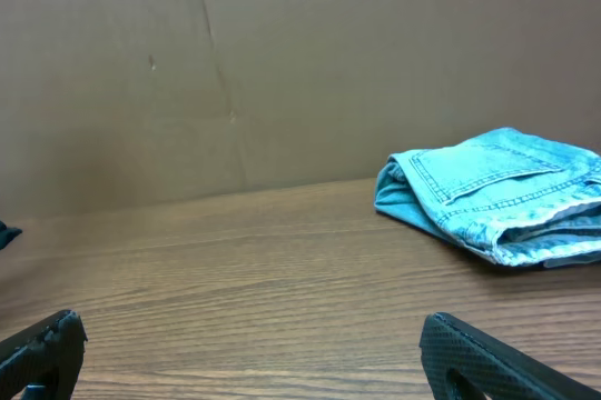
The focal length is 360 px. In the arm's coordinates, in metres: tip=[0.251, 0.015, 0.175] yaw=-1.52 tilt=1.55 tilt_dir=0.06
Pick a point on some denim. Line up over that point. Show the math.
Denim: at (505, 193)
Spot straight below the gripper: below the image
Gap right in the image ~ 0.246 m
Gap up in the image ~ 0.276 m
Image right, in the arm's axes = (cos(yaw), sin(yaw)) = (cos(-1.52), sin(-1.52)) = (0.051, -0.999)
Image up, in the arm's axes = (-sin(yaw), cos(yaw)) = (0.999, 0.051)
Move = gap right * image right + gap up * image up = 0.246 * (0.051, -0.999) + 0.276 * (0.999, 0.051) = (0.288, -0.232) m
Target = tip + move = (0.251, 0.015) + (0.288, -0.232) = (0.539, -0.217) m
Distance to move = sqrt(0.288**2 + (-0.232)**2) = 0.370 m
Lined up before the move (within 0.02 m)? 0.370 >= 0.02, so no
